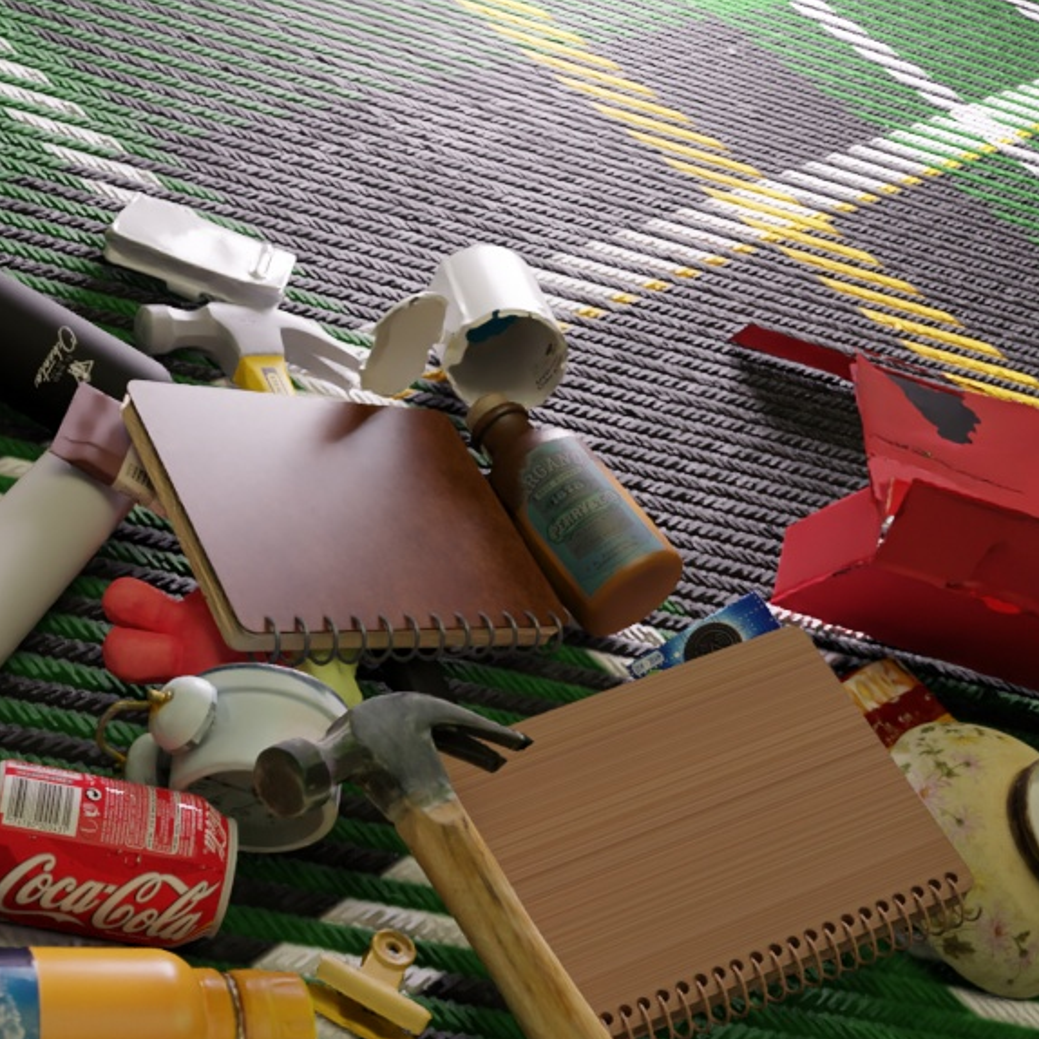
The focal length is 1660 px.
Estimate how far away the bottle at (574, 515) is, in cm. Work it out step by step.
Endpoints: (485, 395), (647, 616)
Real span ~ 15.7 cm
Span in pixels = sqrt((647 - 485)**2 + (616 - 395)**2) = 274 px
Depth = focal length * real span / span in pixels = 1660 * 15.7 / 274 = 95.1 cm
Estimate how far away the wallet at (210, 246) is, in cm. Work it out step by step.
Endpoints: (113, 221), (283, 295)
Real span ~ 11.7 cm
Span in pixels = sqrt((283 - 113)**2 + (295 - 221)**2) = 185 px
Depth = focal length * real span / span in pixels = 1660 * 11.7 / 185 = 105.0 cm
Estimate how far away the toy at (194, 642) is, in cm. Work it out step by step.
Endpoints: (102, 642), (355, 667)
Real span ~ 12.3 cm
Span in pixels = sqrt((355 - 102)**2 + (667 - 642)**2) = 254 px
Depth = focal length * real span / span in pixels = 1660 * 12.3 / 254 = 80.4 cm
